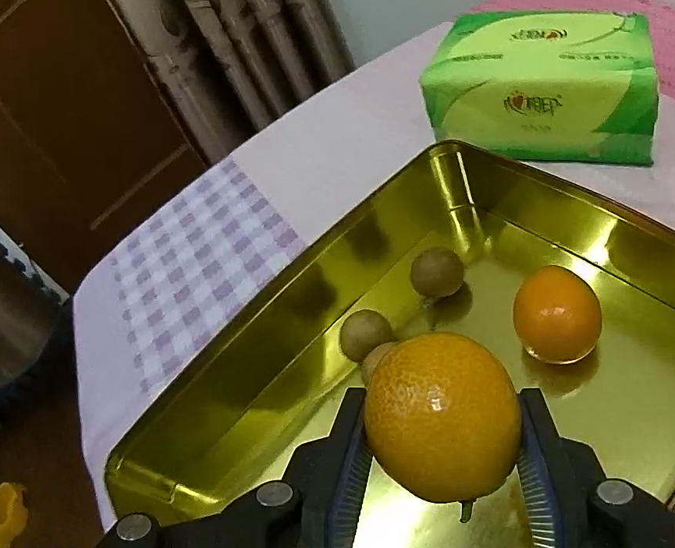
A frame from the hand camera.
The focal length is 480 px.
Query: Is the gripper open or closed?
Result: Closed around a fruit
Query: depth of the point at (341, 66)
(Unit: mm) Tell me briefly.
Result: About 1107 mm.
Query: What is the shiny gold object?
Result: It is a rectangular metal tray.
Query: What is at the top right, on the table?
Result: A green pack of tissues
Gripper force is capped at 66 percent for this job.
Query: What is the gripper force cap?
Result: 66 percent
